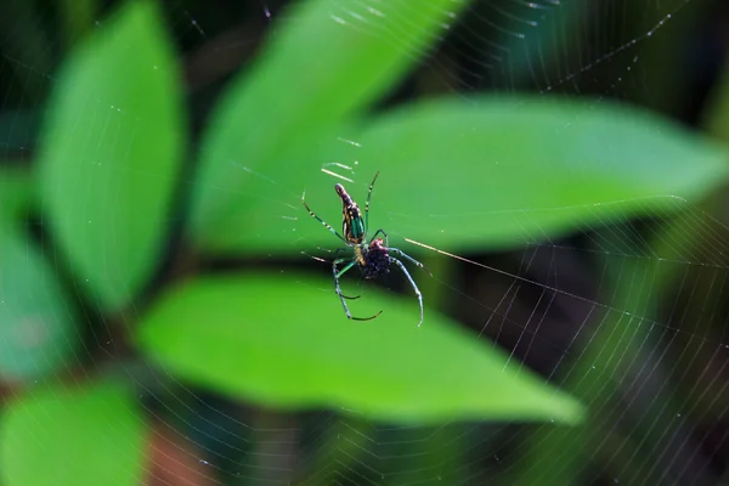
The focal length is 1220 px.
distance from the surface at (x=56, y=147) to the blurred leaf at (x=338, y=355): 0.079 meters
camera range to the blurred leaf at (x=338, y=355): 0.244 meters
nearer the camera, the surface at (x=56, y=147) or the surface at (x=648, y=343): the surface at (x=56, y=147)
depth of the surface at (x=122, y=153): 0.268 meters
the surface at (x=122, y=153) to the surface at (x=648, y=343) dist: 0.146 meters
